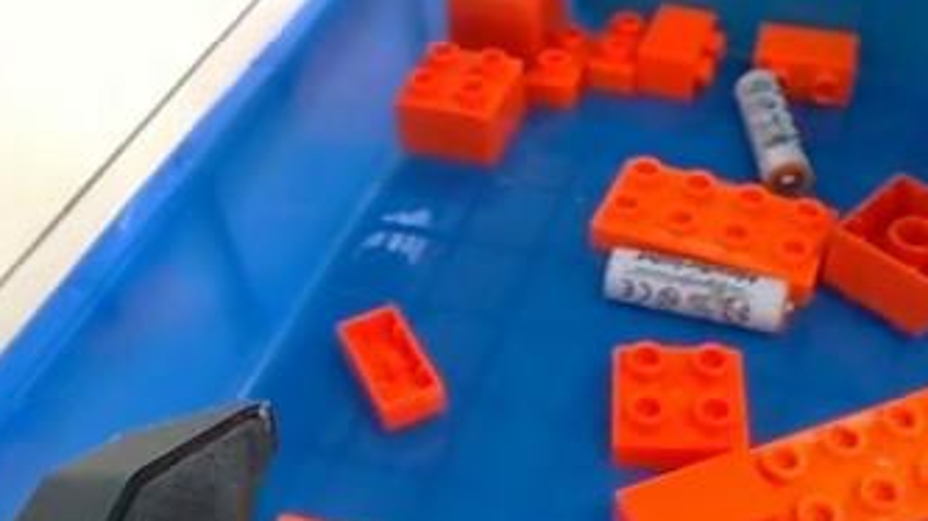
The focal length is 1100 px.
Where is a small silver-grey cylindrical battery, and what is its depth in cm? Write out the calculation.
Pixel: (656, 282)
Edges: (605, 270), (788, 309)
Span in the image = √((788 − 605)² + (309 − 270)²) = 187 px
Actual span ≈ 4.6 cm
Depth = focal length × actual span ÷ span in the image = 1100 × 4.6 ÷ 187 = 27.1 cm
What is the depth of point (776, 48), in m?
0.34
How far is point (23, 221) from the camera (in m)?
0.32
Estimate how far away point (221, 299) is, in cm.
25.1
